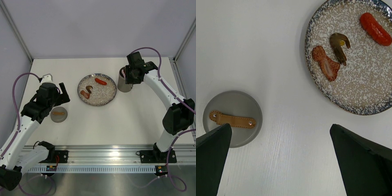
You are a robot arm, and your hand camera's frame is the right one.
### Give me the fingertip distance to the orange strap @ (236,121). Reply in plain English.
The distance from the fingertips to the orange strap @ (236,121) is 17.7 cm.

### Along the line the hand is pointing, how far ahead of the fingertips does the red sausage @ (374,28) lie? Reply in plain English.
Along the gripper's pointing direction, the red sausage @ (374,28) lies ahead of the fingertips by 29.2 cm.

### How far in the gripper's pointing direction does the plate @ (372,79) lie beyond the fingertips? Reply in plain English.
To be level with the plate @ (372,79), the gripper must still advance 22.5 cm.

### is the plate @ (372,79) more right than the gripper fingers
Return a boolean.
True

